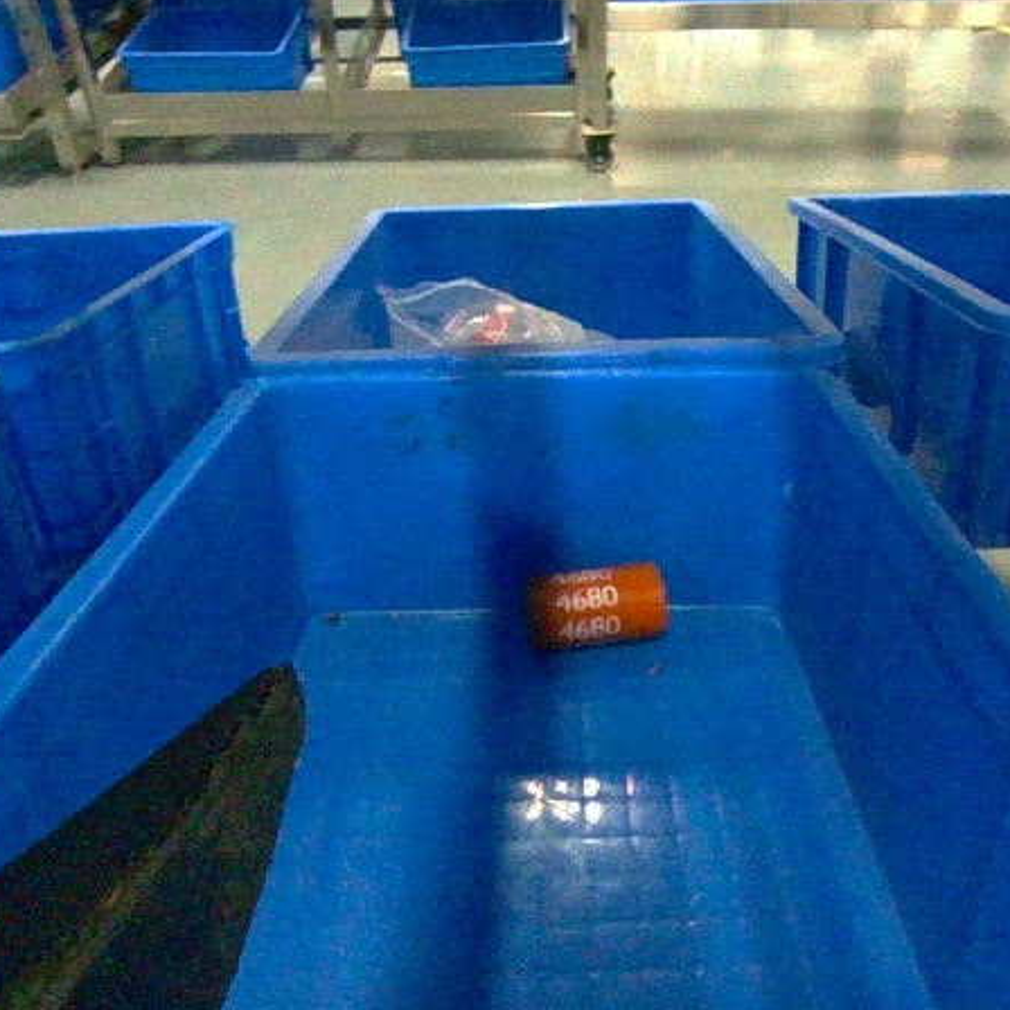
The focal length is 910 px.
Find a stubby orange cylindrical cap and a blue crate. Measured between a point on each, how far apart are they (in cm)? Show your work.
Stubby orange cylindrical cap: at (603, 605), depth ~ 52.6 cm
Blue crate: at (864, 857), depth ~ 40.6 cm
Difference in the image plane ~ 15.0 cm
Depth difference = 52.6 - 40.6 = 12.0 cm
Total distance = sqrt(difference in the image plane**2 + depth difference**2) = sqrt(15.0**2 + 12.0**2) = 19.2 cm
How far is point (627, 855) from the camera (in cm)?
41.5
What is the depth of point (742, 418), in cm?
52.7
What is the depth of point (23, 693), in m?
0.274
